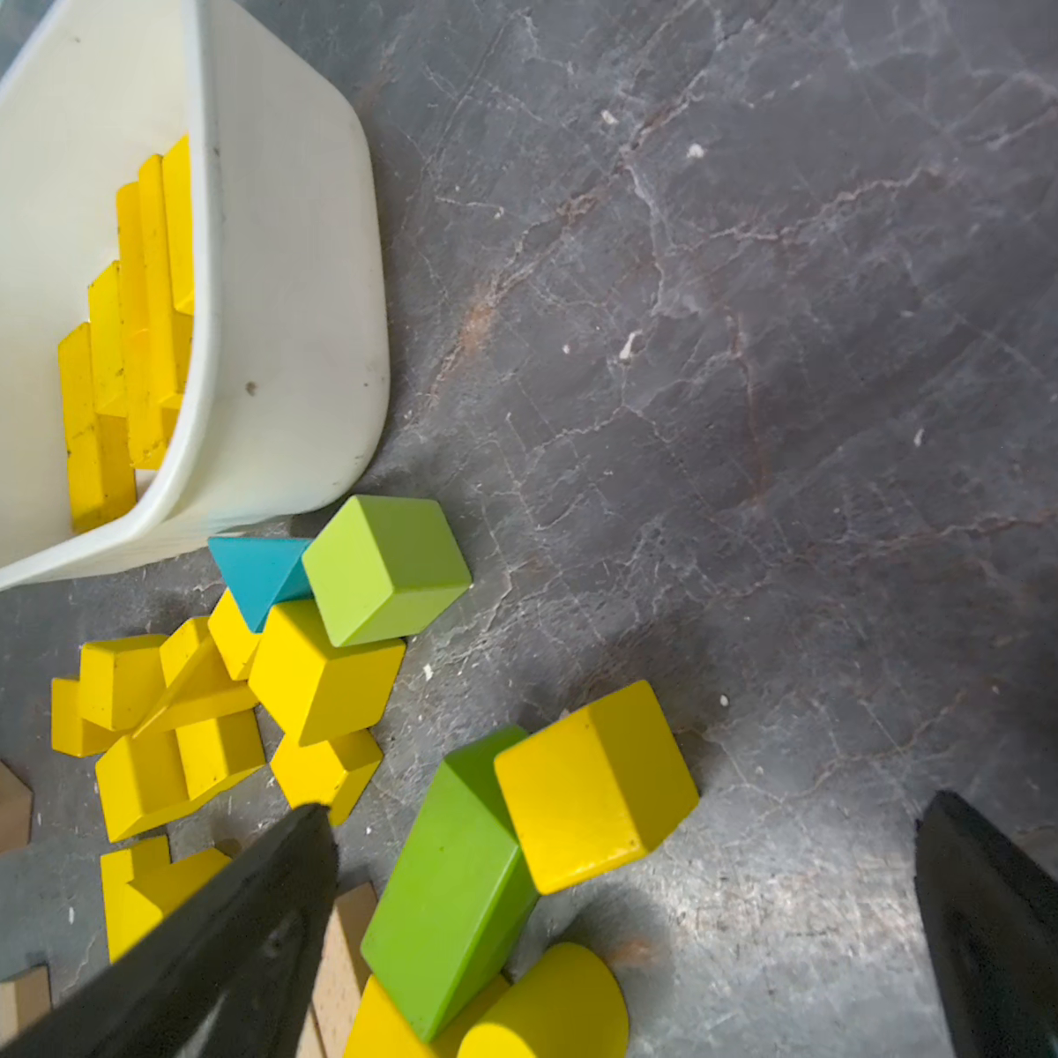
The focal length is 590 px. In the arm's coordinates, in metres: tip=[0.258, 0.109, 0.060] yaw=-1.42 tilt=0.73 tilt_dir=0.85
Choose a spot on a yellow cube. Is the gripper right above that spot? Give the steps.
Yellow cube: pixel (595, 783)
Spot straight below the gripper: (731, 758)
Error right in the image ≈ -0.019 m
Error up in the image ≈ 0.000 m
Image right, in the arm's axes = (cos(yaw), sin(yaw)) = (cos(-1.42), sin(-1.42)) = (0.150, -0.989)
Image up, in the arm's axes = (-sin(yaw), cos(yaw)) = (0.989, 0.150)
Move = error right × image right + error up × image up = -0.019 × (0.150, -0.989) + 0.000 × (0.989, 0.150) = (-0.003, 0.019) m
New position = tip + move = (0.258, 0.109) + (-0.003, 0.019) = (0.255, 0.128) m
Length of the move = √((-0.003)² + 0.019²) = 0.019 m
Lined up (within 0.02 m)? 0.019 < 0.02, so yes
